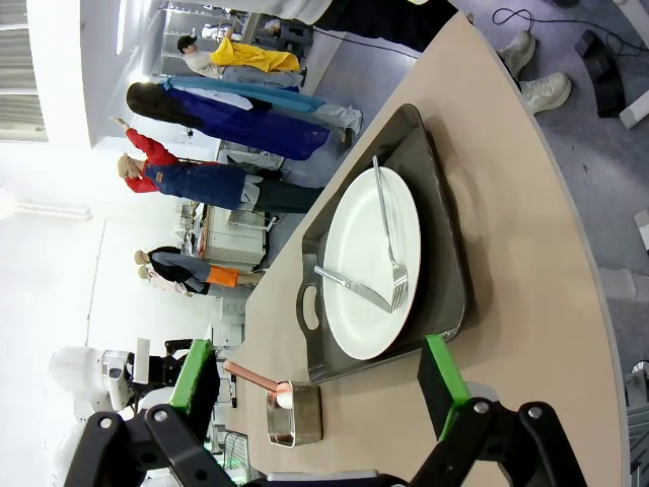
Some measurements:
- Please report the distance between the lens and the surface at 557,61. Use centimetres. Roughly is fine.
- About 102 cm
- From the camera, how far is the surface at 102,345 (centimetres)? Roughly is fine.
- About 374 cm
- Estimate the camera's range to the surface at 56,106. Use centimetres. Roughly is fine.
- About 292 cm
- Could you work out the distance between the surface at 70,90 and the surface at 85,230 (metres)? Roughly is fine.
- About 1.92 m
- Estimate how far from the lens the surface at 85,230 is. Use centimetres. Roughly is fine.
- About 407 cm
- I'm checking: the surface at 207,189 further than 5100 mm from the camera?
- No
